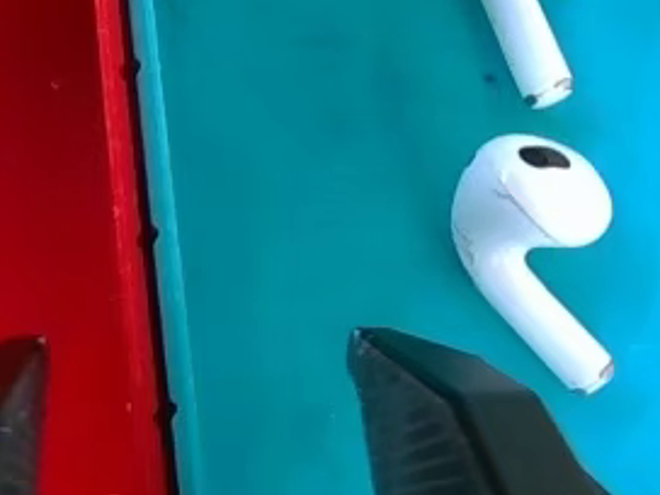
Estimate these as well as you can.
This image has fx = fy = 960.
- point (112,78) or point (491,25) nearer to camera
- Point (112,78)
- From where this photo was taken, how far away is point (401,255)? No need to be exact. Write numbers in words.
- Sixteen centimetres
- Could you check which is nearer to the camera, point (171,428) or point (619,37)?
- Point (171,428)
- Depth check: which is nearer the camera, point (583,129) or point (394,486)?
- Point (394,486)
